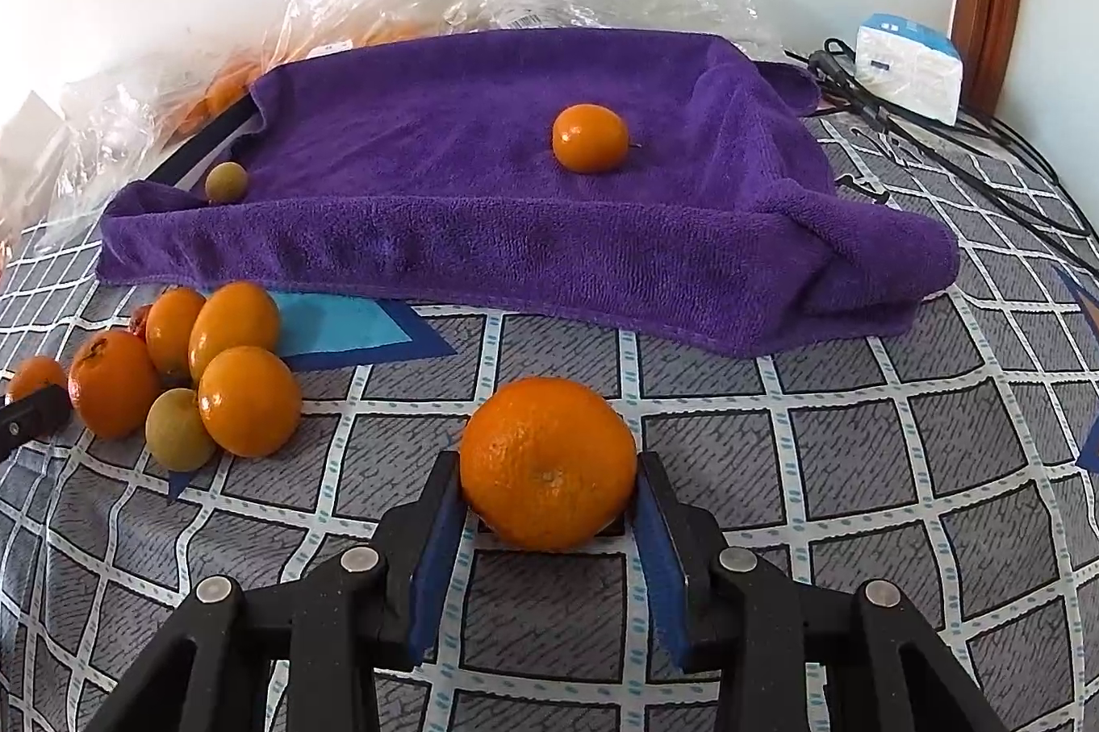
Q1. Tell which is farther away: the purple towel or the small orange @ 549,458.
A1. It would be the purple towel.

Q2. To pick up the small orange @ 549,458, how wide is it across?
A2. 3.7 cm wide.

